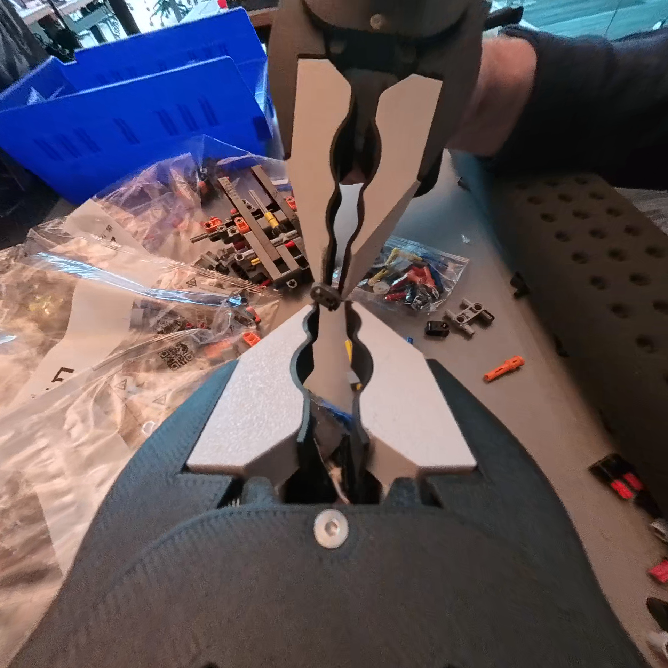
Prompt: i need the depth for the orange pin @ (503, 368)
(in meters)
Response: about 0.171m

Prompt: How far is the spot at pixel (621, 438) from where the picture was taken in meters?
Response: about 0.139m

Prompt: Relative to the spot at pixel (437, 50), how far back does the spot at pixel (461, 209) sit in meters?
Response: about 0.140m

Prompt: How far into the scene is the grey desk @ (452, 231), counting from the camera in meters?
Response: about 0.245m

Prompt: From this vantage point, how far off is the spot at pixel (449, 315) in meters?
Response: about 0.196m

